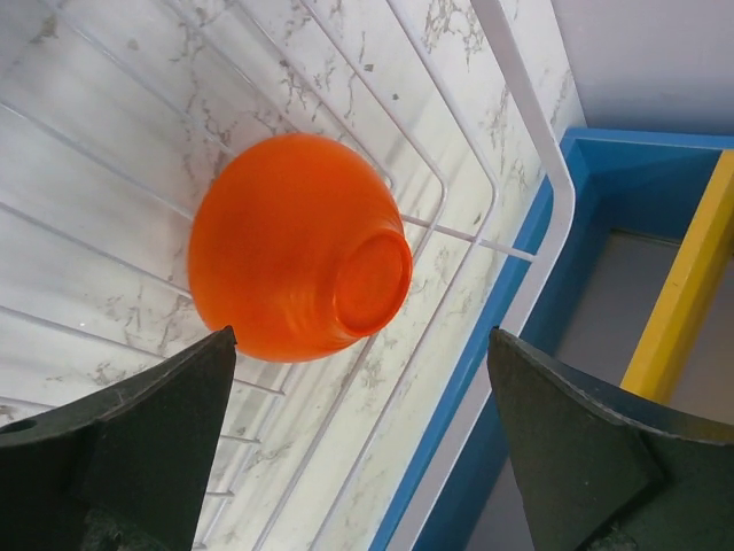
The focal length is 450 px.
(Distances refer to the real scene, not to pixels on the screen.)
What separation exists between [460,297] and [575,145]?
0.20 m

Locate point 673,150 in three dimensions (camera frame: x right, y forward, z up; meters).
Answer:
(0.266, 0.383, 0.108)

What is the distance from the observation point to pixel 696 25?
1.054ft

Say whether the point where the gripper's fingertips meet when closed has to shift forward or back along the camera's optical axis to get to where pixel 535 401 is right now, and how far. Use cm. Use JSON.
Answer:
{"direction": "back", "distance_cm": 4.3}

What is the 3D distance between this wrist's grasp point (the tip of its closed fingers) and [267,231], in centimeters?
5.7

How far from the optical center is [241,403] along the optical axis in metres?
0.26

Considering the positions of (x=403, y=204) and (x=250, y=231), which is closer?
(x=250, y=231)

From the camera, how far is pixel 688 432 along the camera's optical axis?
0.07 m

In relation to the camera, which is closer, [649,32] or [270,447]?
[270,447]

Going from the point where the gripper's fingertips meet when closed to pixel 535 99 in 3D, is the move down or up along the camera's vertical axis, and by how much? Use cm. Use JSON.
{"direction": "up", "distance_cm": 8.5}

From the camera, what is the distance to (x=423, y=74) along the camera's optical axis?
0.28 metres

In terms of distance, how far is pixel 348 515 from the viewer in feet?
1.21

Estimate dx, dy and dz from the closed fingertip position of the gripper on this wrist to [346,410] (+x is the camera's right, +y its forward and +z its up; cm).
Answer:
(-1.1, 17.9, -7.7)

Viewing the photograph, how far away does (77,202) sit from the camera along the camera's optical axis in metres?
0.17

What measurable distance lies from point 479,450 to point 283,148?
420 mm

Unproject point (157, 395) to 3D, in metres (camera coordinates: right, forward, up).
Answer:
(-0.044, 0.095, -0.025)

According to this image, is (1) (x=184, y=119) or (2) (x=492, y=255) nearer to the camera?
(1) (x=184, y=119)

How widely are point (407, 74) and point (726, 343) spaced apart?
0.46 meters

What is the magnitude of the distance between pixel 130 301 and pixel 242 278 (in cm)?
6.1

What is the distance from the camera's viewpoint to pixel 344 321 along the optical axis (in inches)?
7.25

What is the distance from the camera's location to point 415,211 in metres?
0.32

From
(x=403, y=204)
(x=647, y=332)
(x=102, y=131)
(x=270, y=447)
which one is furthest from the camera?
(x=647, y=332)

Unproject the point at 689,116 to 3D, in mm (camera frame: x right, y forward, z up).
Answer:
(290, 396, 143)

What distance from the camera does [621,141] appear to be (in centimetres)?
40.5

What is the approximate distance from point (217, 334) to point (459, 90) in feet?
0.83

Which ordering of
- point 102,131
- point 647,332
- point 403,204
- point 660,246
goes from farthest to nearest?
point 660,246 → point 647,332 → point 403,204 → point 102,131

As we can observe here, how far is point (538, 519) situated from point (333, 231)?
11.5cm
